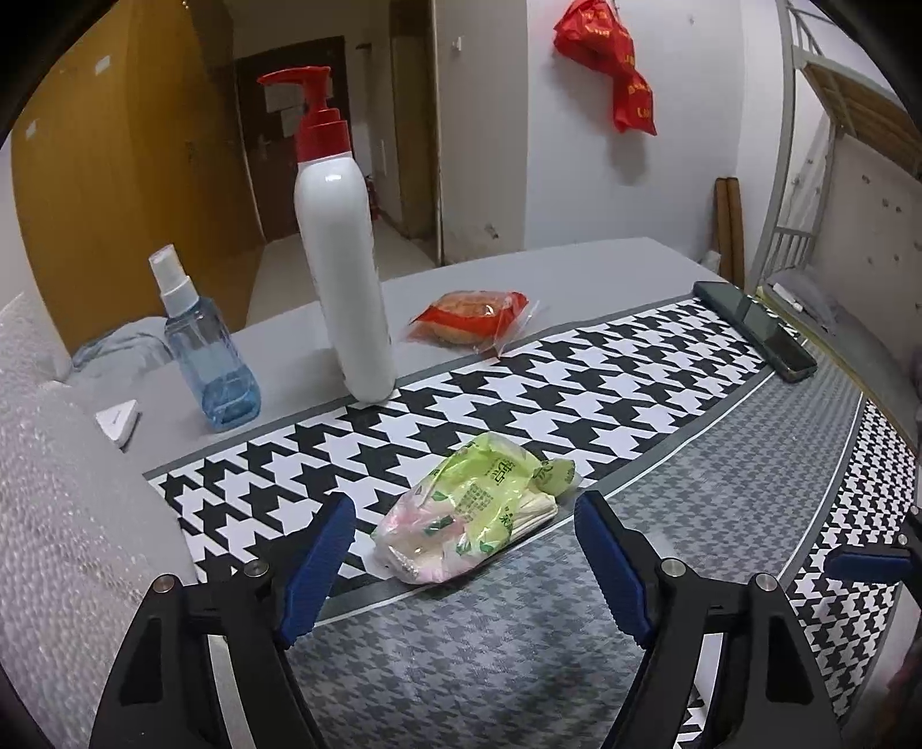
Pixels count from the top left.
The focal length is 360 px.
**Poking the dark phone near (x=754, y=329) so it drifts away from the red snack packet near (x=466, y=316): left or right side, as the camera sees it?**
left

**Poking the white pump bottle near (x=343, y=254) so it drifts toward the dark phone near (x=754, y=329): left or right side, as the camera sees it?**
left

**Suppose a person claims the dark phone near (x=754, y=329) is farther from the lens than the white pump bottle near (x=343, y=254). Is that person wrong or right?**
right

